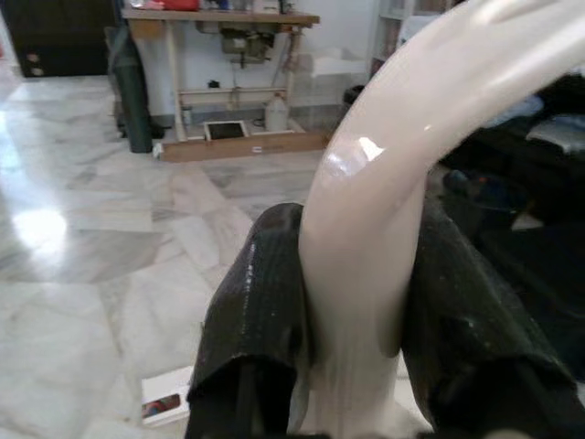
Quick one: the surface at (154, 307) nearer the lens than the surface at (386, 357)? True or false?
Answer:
False.
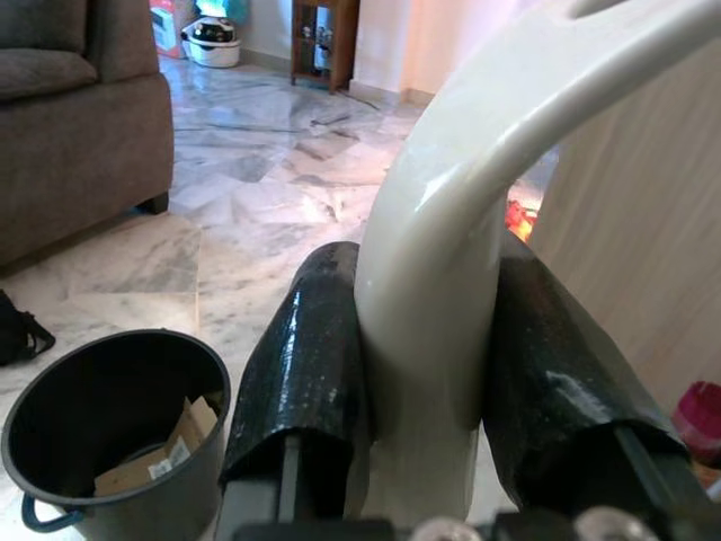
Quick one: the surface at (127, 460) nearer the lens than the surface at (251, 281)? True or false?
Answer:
True.
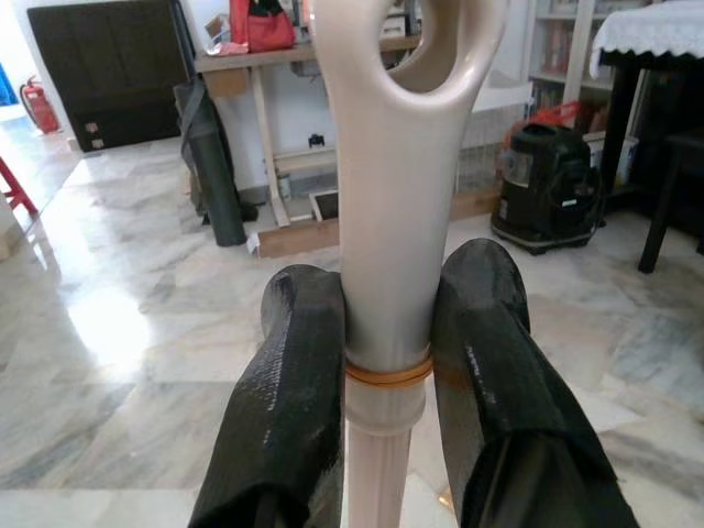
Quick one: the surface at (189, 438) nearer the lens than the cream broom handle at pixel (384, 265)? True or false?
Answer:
False.
